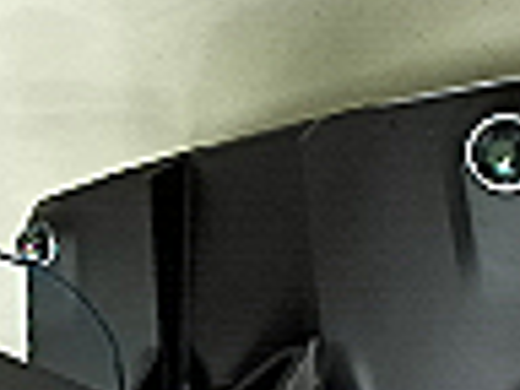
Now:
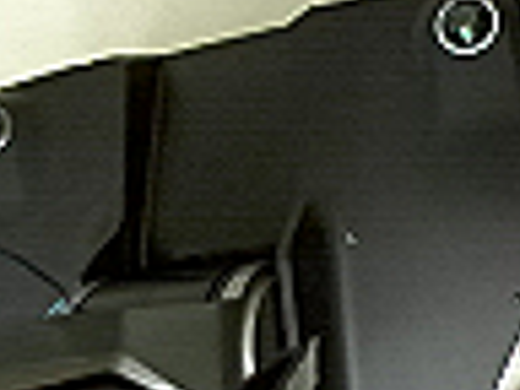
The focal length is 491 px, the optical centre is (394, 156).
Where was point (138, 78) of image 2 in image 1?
[161, 191]
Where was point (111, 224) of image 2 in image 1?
[150, 353]
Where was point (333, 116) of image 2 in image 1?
[353, 259]
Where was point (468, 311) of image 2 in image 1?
out of view
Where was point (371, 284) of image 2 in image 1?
out of view
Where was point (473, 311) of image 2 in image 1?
out of view
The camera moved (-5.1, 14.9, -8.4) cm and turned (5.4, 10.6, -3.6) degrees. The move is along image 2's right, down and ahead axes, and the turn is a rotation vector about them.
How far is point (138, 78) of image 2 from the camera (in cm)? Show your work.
Match in image 1: (161, 191)
Lens distortion: small
With the camera's turn undone = (161, 191) rotated by (-5.4, -10.6, 3.6) degrees = (30, 225)
Parallax in y = 225 - 78 = 147 px
Pixels from centre = 225 - 156 = 69 px
Depth = (focal length * move down - pixels from centre * move ahead) / parallax = (491 * 14.9 - 69 * (-8.4)) / 147 = (7315.9 - (-579.6)) / 147 = 7895.5 / 147 = 53.7 cm
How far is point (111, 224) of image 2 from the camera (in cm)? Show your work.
Match in image 1: (150, 353)
Lens distortion: small
With the camera's turn undone = (150, 353) rotated by (-5.4, -10.6, 3.6) degrees = (-8, 417)
Parallax in y = 417 - 224 = 193 px
Pixels from centre = 417 - 156 = 261 px
Depth = (focal length * move down - pixels from centre * move ahead) / parallax = (491 * 14.9 - 261 * (-8.4)) / 193 = (7315.9 - (-2192.4)) / 193 = 9508.3 / 193 = 49.3 cm
